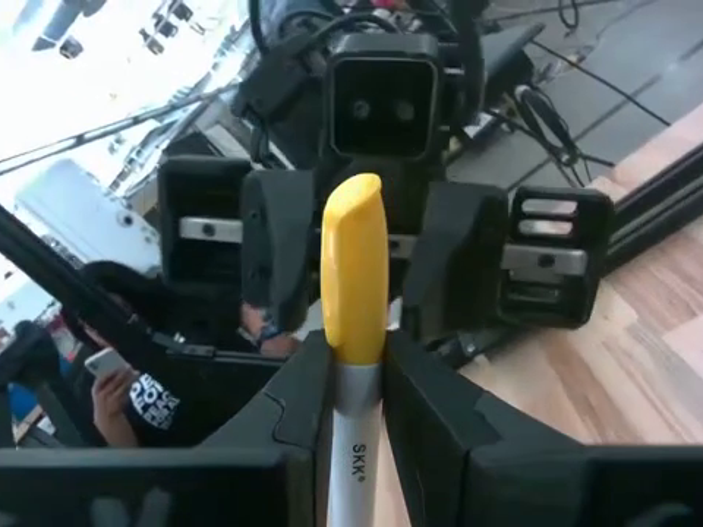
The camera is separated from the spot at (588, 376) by 42.8 centimetres.
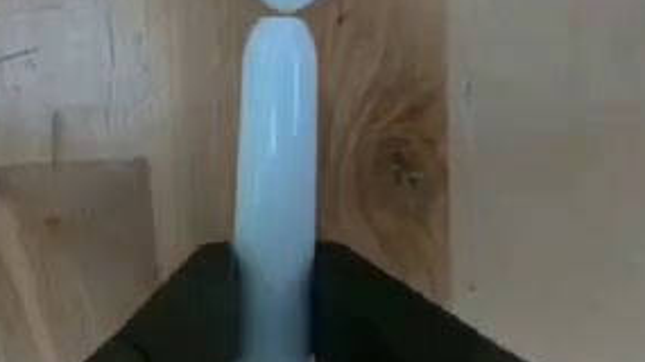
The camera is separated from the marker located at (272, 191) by 9.2 centimetres.
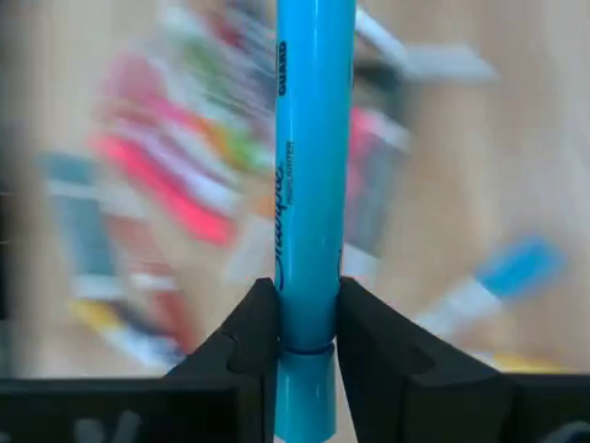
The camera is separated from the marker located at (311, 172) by 8.3 centimetres.
